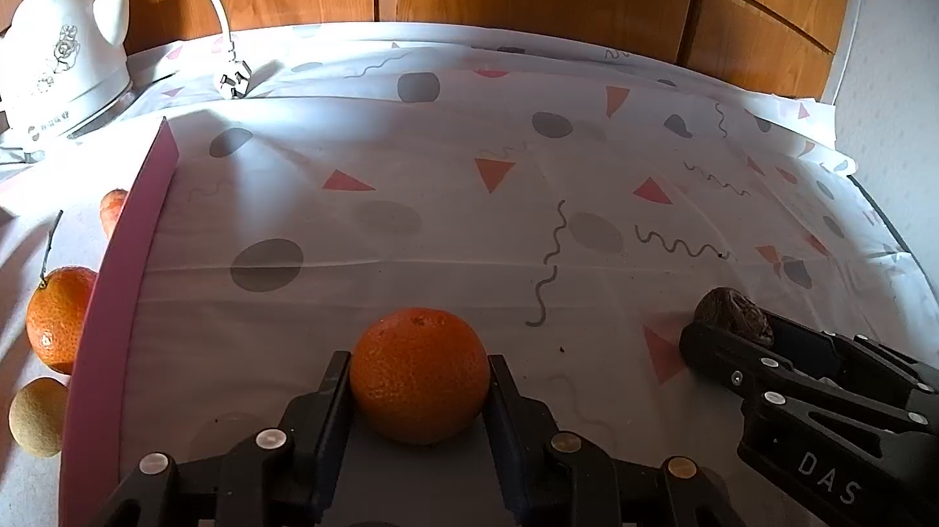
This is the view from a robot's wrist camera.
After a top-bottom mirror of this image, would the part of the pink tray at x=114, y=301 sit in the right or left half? left
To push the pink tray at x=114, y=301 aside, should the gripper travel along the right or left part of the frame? left
